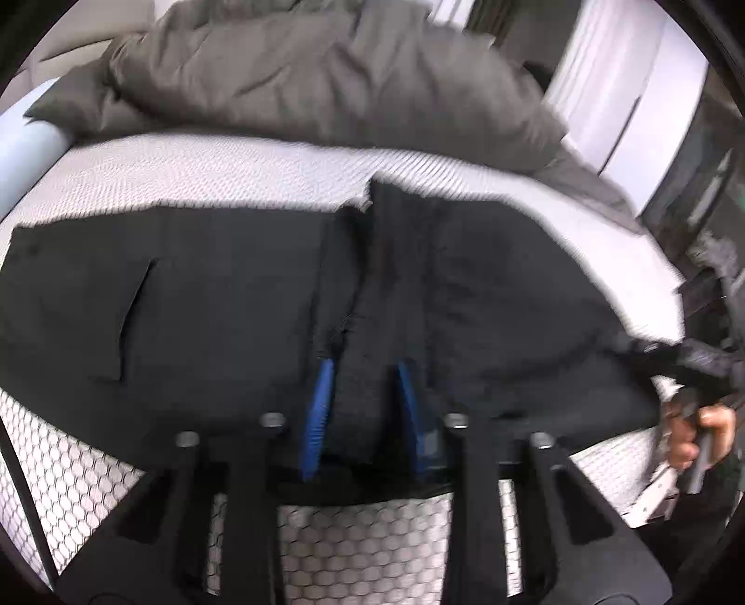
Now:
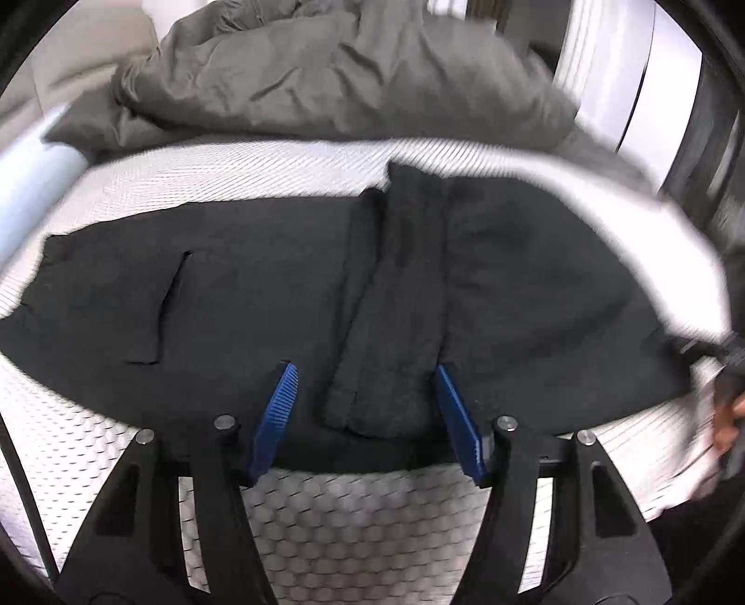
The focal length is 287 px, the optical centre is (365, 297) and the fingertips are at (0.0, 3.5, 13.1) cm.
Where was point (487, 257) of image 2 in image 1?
[467, 285]
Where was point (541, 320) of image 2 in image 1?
[518, 353]
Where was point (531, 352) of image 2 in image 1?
[506, 383]
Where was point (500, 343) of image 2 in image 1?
[481, 371]
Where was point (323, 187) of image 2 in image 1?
[300, 199]
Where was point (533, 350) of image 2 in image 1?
[511, 378]
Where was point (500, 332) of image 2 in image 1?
[479, 364]
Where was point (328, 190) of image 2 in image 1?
[304, 203]
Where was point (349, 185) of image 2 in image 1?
[326, 198]
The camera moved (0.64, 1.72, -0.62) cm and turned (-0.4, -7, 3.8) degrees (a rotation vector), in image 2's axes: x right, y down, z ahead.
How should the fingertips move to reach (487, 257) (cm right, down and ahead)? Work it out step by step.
In image 1: (467, 285)
Lens distortion: too large to triangulate
Depth ≈ 17.7 cm
Right of the camera ≈ 8.1 cm
Down from the camera ≈ -2.6 cm
From the fingertips = (right, down, depth) - fingertips = (8.1, -2.6, 17.7) - (0.0, 3.5, 13.1) = (8.1, -6.1, 4.6) cm
If I closed now, would that point be between the fingertips? no
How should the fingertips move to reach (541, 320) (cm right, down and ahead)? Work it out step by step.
In image 1: (518, 353)
Lens distortion: too large to triangulate
Depth ≈ 15.2 cm
Right of the camera ≈ 10.8 cm
Down from the camera ≈ 1.5 cm
From the fingertips = (right, down, depth) - fingertips = (10.8, 1.5, 15.2) - (0.0, 3.5, 13.1) = (10.8, -2.0, 2.1) cm
If I closed now, would that point be between the fingertips? no
